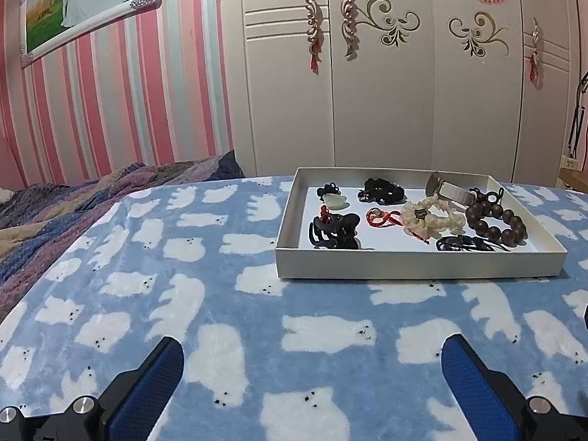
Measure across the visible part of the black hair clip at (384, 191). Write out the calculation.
True size ≈ 6.2 cm
Endpoints: (363, 188), (404, 194)
Apparent size = sqrt((404 - 363)^2 + (194 - 188)^2) = 41 px
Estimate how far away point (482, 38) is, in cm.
87.6
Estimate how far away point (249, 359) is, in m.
0.226
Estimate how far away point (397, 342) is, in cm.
23.5
